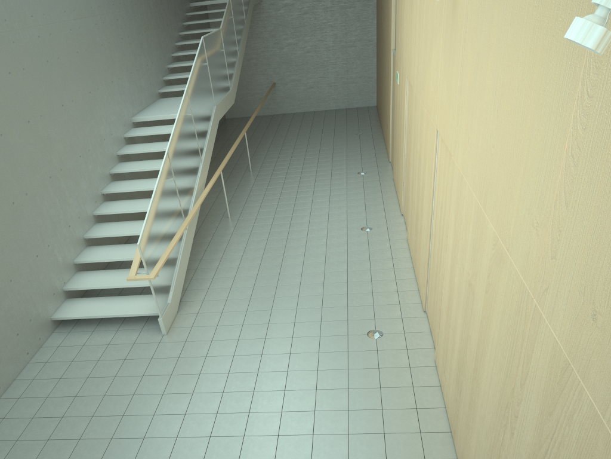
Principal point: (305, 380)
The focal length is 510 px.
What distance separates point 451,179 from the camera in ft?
13.6

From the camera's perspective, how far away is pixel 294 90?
15.3 m

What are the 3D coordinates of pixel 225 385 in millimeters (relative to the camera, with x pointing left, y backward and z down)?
(847, -5347, 39)

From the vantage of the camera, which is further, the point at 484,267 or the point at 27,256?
the point at 27,256

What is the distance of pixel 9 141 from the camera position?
5.81 m

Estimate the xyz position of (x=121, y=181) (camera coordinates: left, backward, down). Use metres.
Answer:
(2.98, -8.19, -3.23)

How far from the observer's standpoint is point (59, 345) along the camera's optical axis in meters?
6.26

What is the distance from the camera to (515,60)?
2472 mm

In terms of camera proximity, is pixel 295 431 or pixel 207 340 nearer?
pixel 295 431

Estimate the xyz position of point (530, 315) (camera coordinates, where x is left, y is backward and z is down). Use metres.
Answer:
(-1.05, -2.38, -0.31)

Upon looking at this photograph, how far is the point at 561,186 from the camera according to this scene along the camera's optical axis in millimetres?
1976

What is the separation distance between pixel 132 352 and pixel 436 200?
379cm

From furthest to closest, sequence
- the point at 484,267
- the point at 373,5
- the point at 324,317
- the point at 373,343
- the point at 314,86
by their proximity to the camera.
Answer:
the point at 314,86
the point at 373,5
the point at 324,317
the point at 373,343
the point at 484,267

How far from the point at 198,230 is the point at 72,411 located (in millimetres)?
4636

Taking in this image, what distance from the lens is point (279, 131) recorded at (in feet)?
45.7

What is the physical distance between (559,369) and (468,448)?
188 cm

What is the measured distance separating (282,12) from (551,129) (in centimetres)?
1530

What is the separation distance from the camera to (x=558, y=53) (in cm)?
197

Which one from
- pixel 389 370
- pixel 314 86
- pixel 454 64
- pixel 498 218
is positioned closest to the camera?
pixel 498 218

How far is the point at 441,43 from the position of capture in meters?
4.41

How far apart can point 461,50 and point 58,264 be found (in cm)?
540

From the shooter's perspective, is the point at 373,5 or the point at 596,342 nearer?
the point at 596,342

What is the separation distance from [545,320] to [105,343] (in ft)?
17.4
